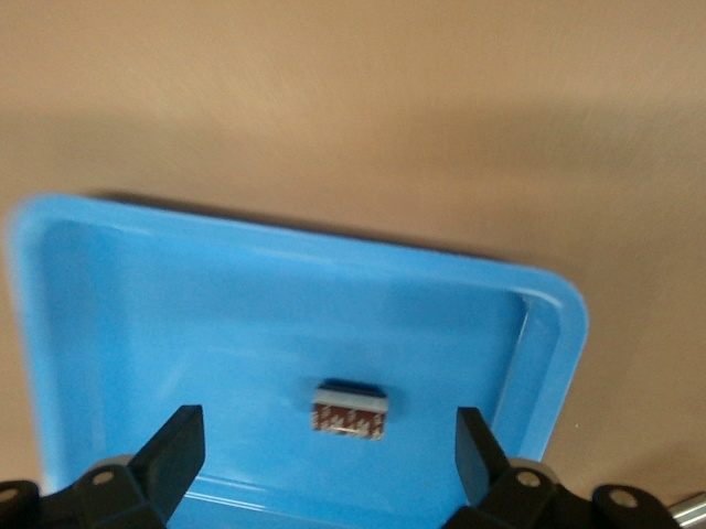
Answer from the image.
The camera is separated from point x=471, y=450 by 12.8 cm.
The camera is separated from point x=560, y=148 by 23.0 cm.
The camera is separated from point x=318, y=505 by 32.8 cm.
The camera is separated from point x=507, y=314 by 26.3 cm.
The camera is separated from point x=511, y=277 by 22.1 cm.
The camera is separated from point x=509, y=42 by 21.5 cm.
